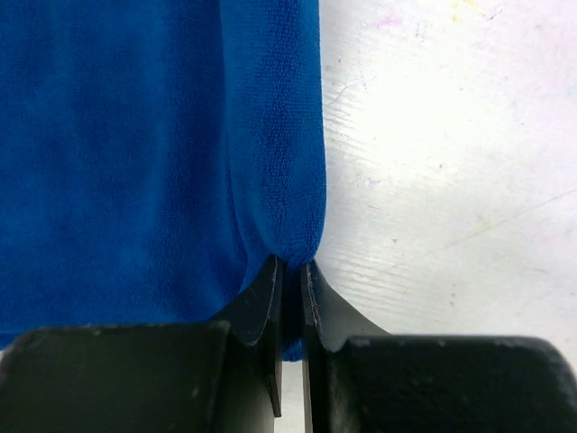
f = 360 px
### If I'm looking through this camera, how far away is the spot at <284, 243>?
5.3 inches

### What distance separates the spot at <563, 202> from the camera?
7.1 inches

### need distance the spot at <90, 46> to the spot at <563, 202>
9.2 inches

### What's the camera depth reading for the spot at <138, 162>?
6.1 inches

